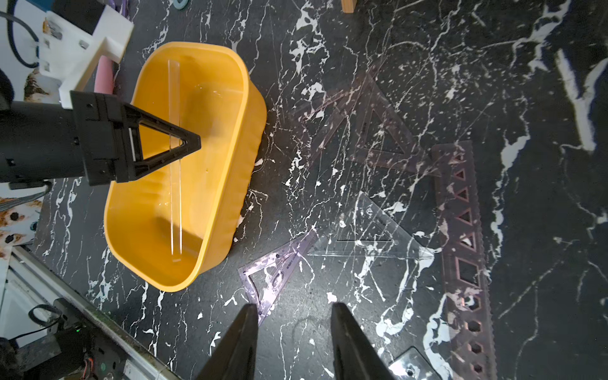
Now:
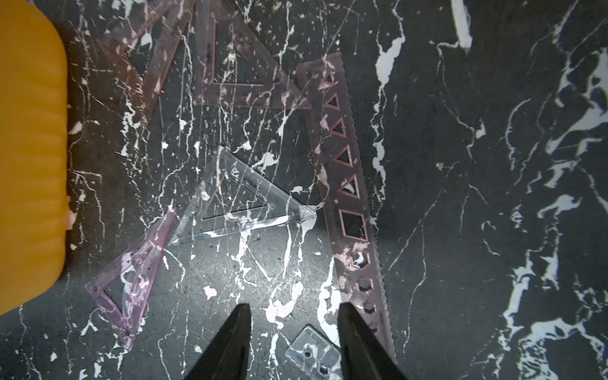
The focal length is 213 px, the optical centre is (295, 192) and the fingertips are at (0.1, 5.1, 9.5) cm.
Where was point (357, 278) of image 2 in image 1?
[466, 318]
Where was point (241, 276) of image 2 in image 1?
[360, 291]
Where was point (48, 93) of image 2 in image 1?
[255, 140]
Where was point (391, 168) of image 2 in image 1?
[509, 233]
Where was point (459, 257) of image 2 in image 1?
[576, 324]
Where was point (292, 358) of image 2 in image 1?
[394, 372]
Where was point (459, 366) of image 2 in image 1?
out of view
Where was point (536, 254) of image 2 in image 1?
out of view
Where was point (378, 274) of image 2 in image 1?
[488, 320]
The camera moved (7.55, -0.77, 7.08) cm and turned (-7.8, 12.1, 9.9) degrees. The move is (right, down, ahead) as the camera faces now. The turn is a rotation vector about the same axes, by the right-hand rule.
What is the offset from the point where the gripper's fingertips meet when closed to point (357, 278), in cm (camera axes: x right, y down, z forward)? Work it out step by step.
In image 1: (466, 318)
Lens distortion: small
Without the rotation = (466, 318) rotated by (7.8, -12.1, -9.9) degrees = (408, 247)
Shift in x = 408 − 357 = 51 px
Pixels from centre = 408 − 295 = 113 px
Depth = (focal length × move right − pixels from centre × move ahead) ÷ shift = (213 × 7.55 − 113 × 7.08) ÷ 51 = (1608.15 − 800.04) ÷ 51 = 808.11 ÷ 51 = 15.8 cm
Right of the camera ≈ 4.6 cm
Down from the camera ≈ 6.0 cm
Offset = (right, down, depth) − fingertips = (4.6, 6.0, 15.8) − (0.1, 5.1, 9.5) = (4.5, 0.9, 6.3) cm
Would the fingertips close on that exact spot? no
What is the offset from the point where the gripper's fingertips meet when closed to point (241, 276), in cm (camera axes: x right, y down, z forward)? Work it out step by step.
In image 1: (360, 291)
Lens distortion: small
Without the rotation = (360, 291) rotated by (7.8, -12.1, -9.9) degrees = (323, 247)
Shift in x = 323 − 241 = 82 px
Pixels from centre = 323 − 295 = 28 px
Depth = (focal length × move right − pixels from centre × move ahead) ÷ shift = (213 × 7.55 − 28 × 7.08) ÷ 82 = (1608.15 − 198.24) ÷ 82 = 1409.91 ÷ 82 = 17.2 cm
Right of the camera ≈ -4.3 cm
Down from the camera ≈ 6.3 cm
Offset = (right, down, depth) − fingertips = (-4.3, 6.3, 17.2) − (0.1, 5.1, 9.5) = (-4.4, 1.2, 7.7) cm
Would the fingertips close on that exact spot? no
